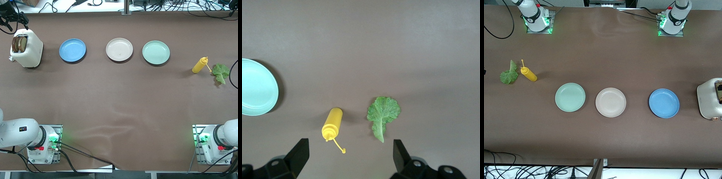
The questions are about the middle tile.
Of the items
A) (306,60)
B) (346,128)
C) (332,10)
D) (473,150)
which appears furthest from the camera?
(473,150)

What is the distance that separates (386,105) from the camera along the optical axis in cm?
52.1

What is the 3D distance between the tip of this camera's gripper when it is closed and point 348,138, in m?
0.429

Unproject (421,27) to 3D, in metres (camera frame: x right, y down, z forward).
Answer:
(0.198, -0.205, 0.472)

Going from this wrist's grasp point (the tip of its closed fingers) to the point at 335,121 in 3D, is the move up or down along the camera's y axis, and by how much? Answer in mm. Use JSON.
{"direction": "down", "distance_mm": 35}

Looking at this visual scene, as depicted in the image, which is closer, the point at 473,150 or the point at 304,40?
the point at 304,40

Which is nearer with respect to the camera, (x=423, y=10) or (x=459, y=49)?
(x=423, y=10)

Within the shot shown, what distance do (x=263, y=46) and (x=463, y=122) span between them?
78.5 centimetres

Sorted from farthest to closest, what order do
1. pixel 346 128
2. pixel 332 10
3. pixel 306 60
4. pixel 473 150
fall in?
pixel 473 150, pixel 346 128, pixel 306 60, pixel 332 10

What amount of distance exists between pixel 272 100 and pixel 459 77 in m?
0.676

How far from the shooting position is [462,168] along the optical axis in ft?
2.048

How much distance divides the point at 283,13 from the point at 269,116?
0.362 meters

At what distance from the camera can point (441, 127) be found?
56.9 cm

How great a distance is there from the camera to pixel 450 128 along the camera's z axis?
57.2 cm

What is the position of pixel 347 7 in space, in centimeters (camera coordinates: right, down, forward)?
(-4.4, -25.9, 45.0)

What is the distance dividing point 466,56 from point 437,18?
0.557 feet

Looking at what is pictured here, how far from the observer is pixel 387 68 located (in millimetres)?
503

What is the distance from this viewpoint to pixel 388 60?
0.496 metres

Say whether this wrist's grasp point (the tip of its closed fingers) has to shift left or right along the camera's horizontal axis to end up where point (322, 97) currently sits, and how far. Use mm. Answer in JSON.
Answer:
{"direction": "left", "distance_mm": 132}

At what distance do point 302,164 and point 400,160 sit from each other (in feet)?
0.297

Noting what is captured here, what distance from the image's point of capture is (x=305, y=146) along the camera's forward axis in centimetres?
14.0

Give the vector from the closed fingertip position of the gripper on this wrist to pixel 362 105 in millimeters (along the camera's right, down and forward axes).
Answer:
(12, -2, 372)

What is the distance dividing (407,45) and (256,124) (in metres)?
0.623

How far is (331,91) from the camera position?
518mm

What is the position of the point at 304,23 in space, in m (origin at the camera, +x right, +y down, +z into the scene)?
(-0.186, -0.212, 0.457)

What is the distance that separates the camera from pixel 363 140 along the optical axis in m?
0.574
